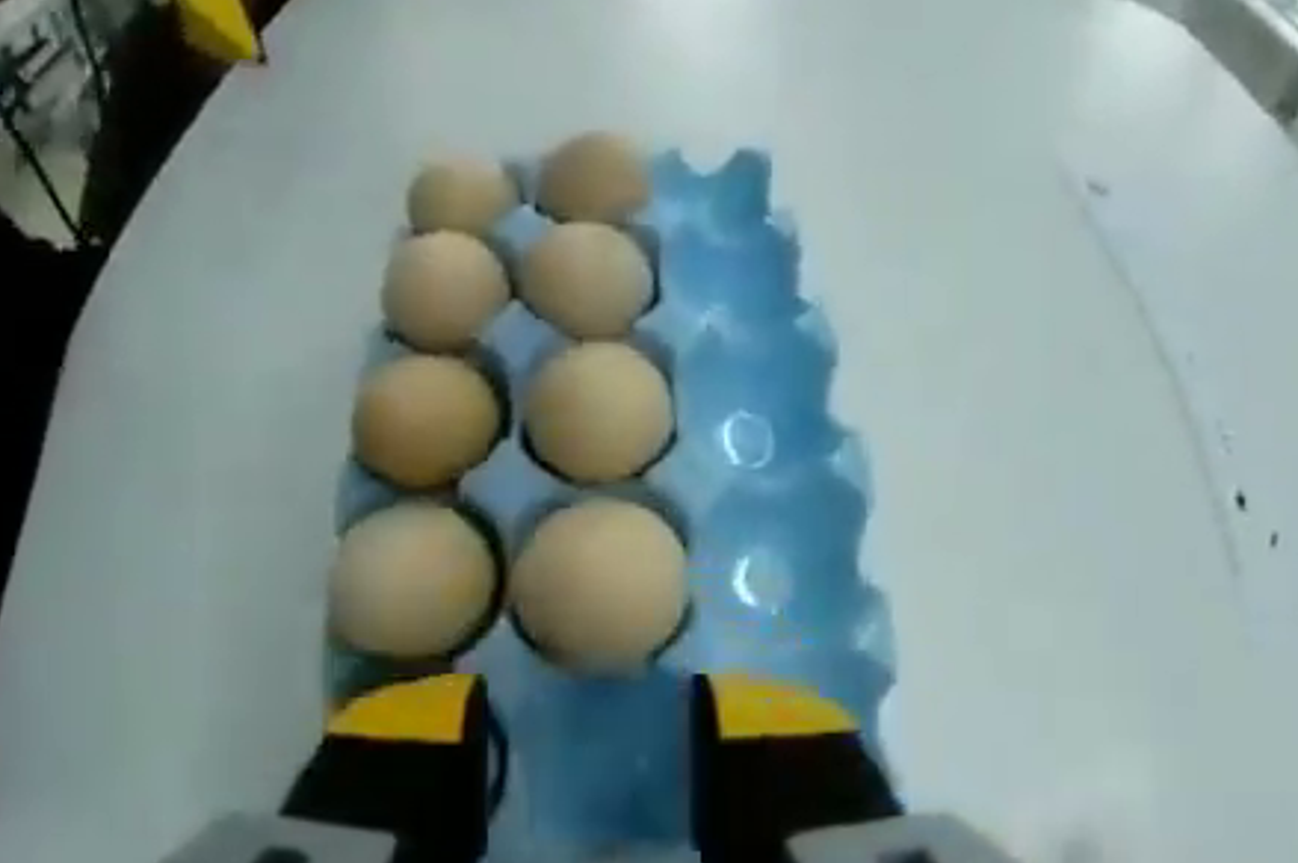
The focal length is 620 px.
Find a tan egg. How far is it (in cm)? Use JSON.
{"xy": [598, 580], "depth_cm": 12.9}
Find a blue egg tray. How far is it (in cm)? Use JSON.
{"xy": [764, 483], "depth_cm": 16.6}
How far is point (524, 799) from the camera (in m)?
0.122
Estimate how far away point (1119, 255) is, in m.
0.238
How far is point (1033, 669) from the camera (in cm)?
14.9
